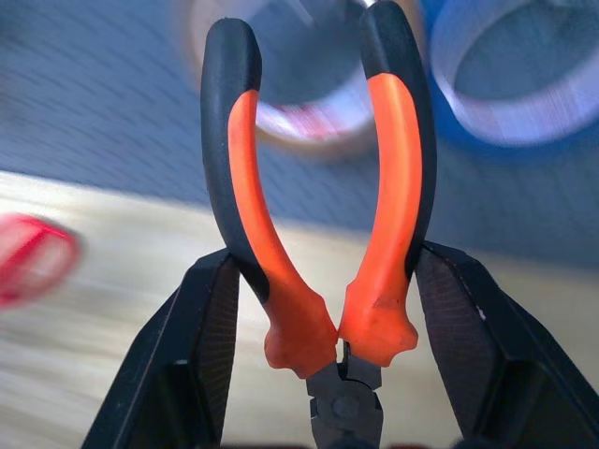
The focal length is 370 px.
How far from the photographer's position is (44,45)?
0.240 metres

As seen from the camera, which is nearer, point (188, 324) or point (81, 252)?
point (188, 324)

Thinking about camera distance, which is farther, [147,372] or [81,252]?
[81,252]

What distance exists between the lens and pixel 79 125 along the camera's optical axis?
298 mm

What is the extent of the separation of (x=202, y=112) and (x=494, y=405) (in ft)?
0.282

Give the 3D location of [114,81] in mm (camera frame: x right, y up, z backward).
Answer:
(-126, 99, -253)

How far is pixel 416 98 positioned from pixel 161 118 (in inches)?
9.12

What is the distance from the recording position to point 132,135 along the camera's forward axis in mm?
294

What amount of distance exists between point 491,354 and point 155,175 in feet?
1.040

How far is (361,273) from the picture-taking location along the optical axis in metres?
0.092

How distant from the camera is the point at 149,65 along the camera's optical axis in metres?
0.236

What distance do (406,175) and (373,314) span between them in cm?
3.4

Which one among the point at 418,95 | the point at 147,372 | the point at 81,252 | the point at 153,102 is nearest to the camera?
the point at 147,372

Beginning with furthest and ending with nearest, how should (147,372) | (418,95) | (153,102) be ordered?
(153,102) → (418,95) → (147,372)

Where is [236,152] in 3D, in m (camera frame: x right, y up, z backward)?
(-0.014, 0.017, -0.085)

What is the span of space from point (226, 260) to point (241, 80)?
0.139ft

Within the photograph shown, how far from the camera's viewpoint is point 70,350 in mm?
285

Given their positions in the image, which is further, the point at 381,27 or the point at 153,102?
the point at 153,102

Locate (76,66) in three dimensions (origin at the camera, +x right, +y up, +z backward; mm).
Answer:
(-150, 108, -249)

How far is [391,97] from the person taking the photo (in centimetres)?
8.6

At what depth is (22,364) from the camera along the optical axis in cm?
27.9

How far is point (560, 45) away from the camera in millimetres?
180
